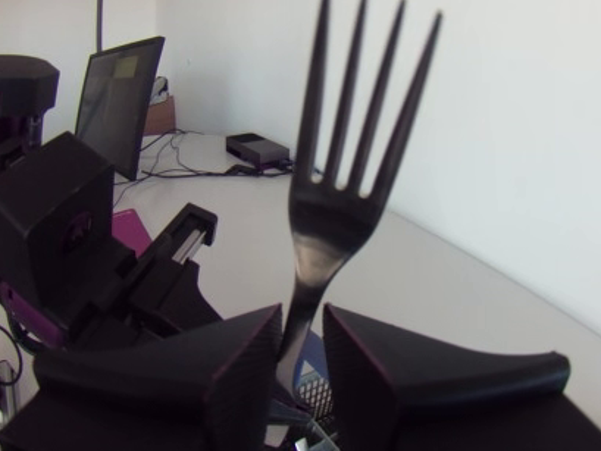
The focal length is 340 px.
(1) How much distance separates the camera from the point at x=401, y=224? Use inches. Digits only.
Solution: 31.5
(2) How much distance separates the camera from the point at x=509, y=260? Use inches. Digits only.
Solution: 24.5
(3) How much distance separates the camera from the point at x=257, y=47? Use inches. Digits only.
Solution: 45.0
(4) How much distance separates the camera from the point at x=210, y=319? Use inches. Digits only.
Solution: 5.0
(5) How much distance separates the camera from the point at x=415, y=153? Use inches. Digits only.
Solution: 29.7
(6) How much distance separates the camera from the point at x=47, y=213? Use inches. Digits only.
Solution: 3.0
